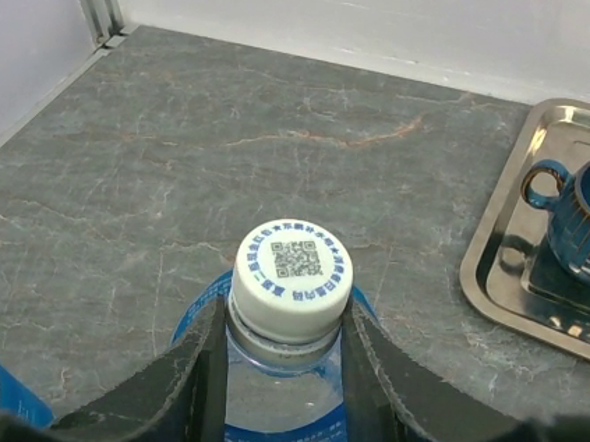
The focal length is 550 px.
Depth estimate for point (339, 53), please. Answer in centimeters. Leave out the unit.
57.3

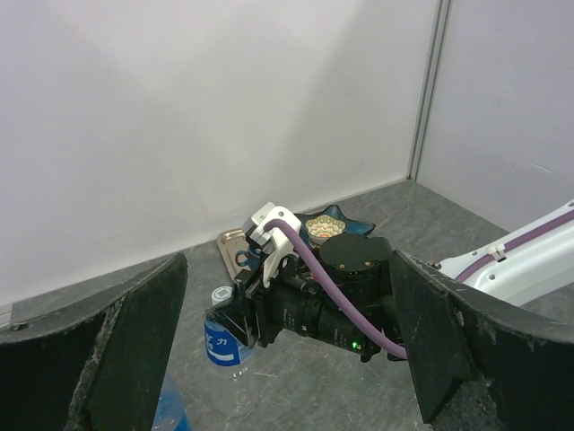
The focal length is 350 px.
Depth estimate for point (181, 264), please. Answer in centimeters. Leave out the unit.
14.3

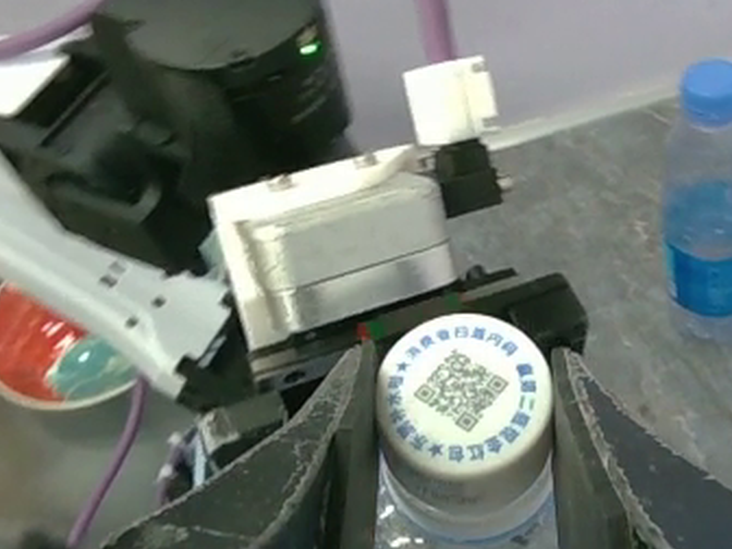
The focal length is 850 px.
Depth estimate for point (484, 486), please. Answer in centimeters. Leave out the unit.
11.8

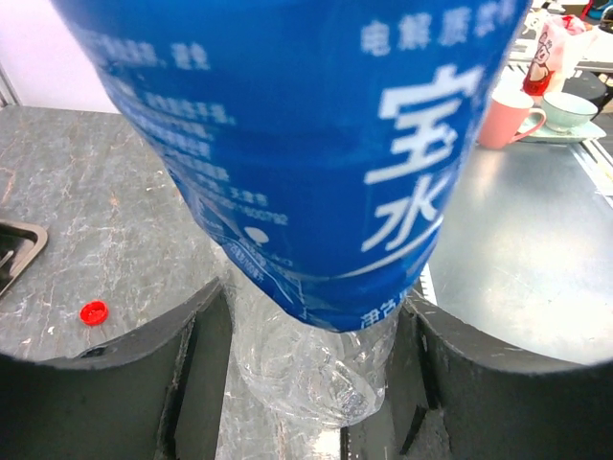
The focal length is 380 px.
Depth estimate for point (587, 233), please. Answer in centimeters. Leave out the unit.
63.1

